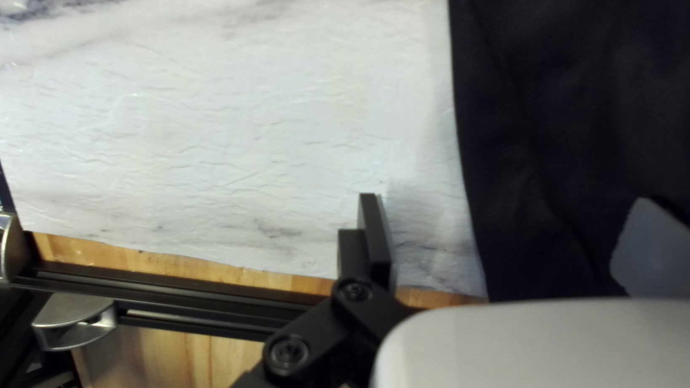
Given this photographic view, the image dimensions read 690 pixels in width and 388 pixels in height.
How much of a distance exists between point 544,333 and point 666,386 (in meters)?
0.017

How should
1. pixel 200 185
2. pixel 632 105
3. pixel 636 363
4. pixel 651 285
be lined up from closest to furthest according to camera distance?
pixel 636 363
pixel 651 285
pixel 632 105
pixel 200 185

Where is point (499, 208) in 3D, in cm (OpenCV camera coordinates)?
(6.2, 0.6, 18.2)

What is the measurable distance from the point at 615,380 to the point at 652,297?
0.290 ft

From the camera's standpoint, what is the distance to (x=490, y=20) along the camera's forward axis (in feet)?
0.487

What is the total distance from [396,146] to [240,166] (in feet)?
0.211

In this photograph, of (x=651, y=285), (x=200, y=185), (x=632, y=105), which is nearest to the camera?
(x=651, y=285)

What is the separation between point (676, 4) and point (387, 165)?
0.343 ft

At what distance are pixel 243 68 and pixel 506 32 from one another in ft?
0.296

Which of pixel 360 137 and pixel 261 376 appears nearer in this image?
pixel 261 376

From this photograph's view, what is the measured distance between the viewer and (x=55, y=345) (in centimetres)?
20.3

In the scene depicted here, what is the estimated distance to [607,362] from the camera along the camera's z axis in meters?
0.071

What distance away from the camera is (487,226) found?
0.187 m

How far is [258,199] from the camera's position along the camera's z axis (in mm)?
191

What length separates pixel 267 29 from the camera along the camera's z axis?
152mm

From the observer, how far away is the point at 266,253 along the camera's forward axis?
0.686 feet

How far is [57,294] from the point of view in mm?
207

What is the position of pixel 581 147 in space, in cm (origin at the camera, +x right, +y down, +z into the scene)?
(9.0, -1.8, 17.5)

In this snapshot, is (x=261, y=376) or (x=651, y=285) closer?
(x=261, y=376)

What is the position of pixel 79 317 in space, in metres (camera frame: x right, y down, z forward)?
(-0.126, 0.058, 0.200)

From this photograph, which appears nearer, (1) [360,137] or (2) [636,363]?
(2) [636,363]

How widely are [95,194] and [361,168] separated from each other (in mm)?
118

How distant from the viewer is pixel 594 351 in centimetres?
7.3
